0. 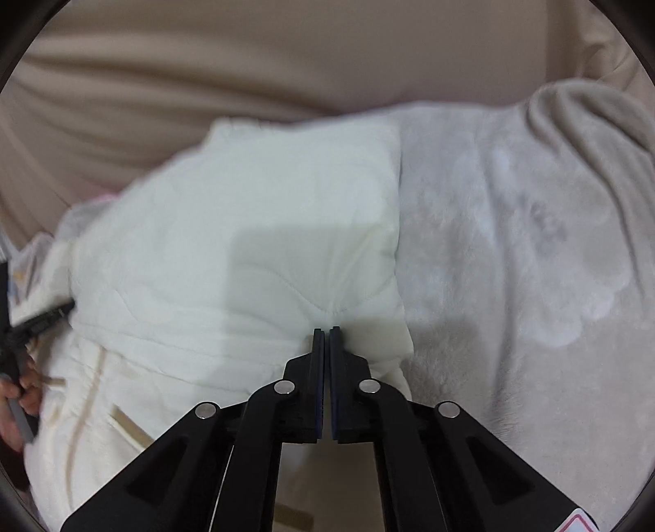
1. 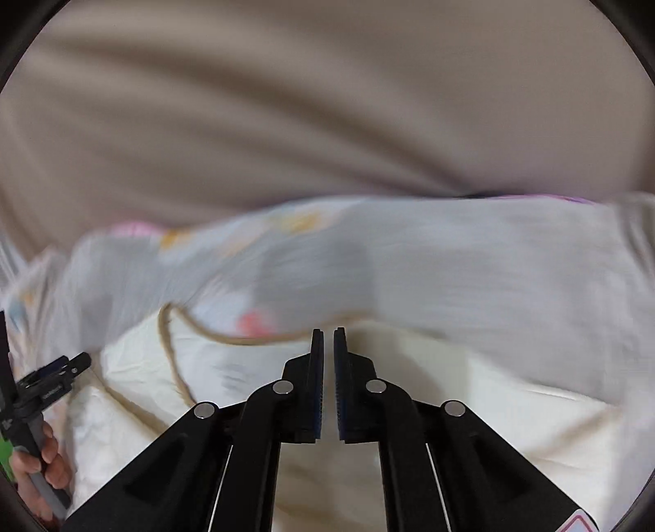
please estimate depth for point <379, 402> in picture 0 0.069 meters
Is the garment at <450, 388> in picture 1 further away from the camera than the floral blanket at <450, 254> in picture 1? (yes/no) no
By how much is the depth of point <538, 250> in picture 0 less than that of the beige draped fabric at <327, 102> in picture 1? 0.079 meters
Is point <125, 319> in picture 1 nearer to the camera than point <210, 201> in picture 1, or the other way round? point <125, 319> in picture 1
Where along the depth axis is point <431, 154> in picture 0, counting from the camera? 0.208 meters
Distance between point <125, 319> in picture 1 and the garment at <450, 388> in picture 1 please 0.358 meters
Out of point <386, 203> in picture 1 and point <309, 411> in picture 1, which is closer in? point <309, 411> in picture 1
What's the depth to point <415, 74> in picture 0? 0.236 meters
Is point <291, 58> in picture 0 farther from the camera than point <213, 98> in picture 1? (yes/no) yes
